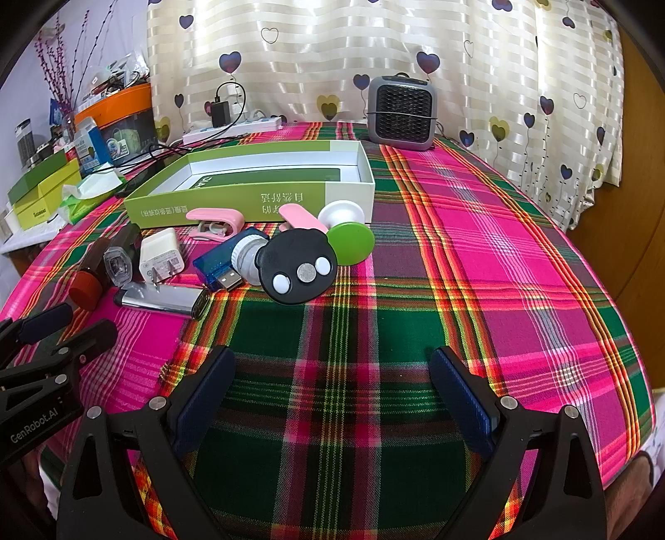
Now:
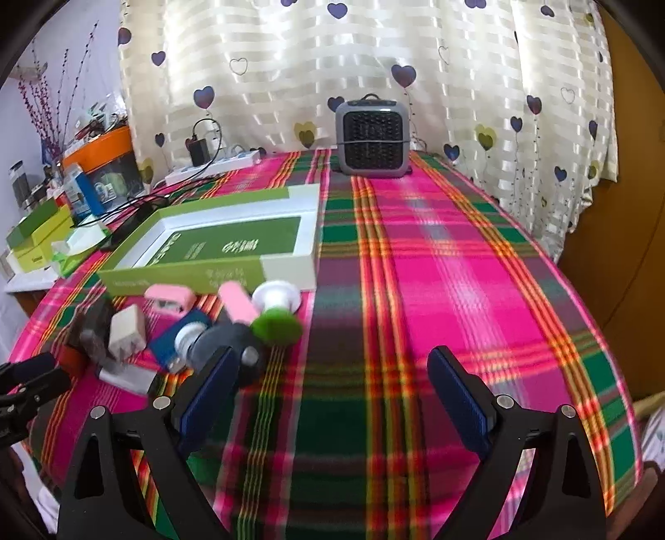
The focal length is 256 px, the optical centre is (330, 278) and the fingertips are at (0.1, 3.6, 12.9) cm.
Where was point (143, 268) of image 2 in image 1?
[186, 191]
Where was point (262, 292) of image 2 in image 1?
[330, 210]
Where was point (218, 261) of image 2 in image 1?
[277, 184]
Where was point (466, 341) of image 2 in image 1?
[508, 276]
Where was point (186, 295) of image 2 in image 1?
[237, 216]
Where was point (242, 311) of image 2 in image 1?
[313, 223]
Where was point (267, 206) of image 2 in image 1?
[305, 156]
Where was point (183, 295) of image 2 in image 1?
[233, 216]
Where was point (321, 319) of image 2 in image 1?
[380, 246]
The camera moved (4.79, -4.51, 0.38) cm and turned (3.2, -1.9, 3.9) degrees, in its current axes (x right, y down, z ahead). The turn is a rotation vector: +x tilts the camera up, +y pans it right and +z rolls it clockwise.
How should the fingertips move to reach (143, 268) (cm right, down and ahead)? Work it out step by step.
Same point in image 1: (186, 191)
Lens distortion: too large to triangulate
Estimated depth ≈ 18.3 cm
Right of the camera ≈ -16.6 cm
Down from the camera ≈ -0.9 cm
From the fingertips = (right, down, depth) − fingertips = (-16.6, -0.9, 18.3) − (0.1, 3.6, 12.9) = (-16.7, -4.5, 5.4) cm
Between the fingers? no
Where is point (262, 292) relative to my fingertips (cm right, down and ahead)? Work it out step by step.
Same point in image 1: (330, 210)
Lens distortion: small
Without the rotation = (330, 210) rotated by (-3.2, 1.9, -3.9) degrees = (334, 225)
Shift in x = 334 − 262 = 72 px
Pixels from centre = 334 − 330 = 4 px
Depth = (focal length × move right − pixels from centre × move ahead) / shift = (256 × 4.79 − 4 × 0.38) / 72 = (1226.24 − 1.52) / 72 = 1224.72 / 72 = 17.0 cm
Right of the camera = (x − centre x) × depth / focal length = (262 − 330) × 17.0 / 256 = -4.5 cm
Down from the camera = (y − centre y) × depth / focal length = (292 − 278) × 17.0 / 256 = 0.9 cm
From the fingertips = (right, down, depth) − fingertips = (-4.5, 0.9, 17.0) − (0.1, 3.6, 12.9) = (-4.6, -2.7, 4.1) cm
Between the fingers? no
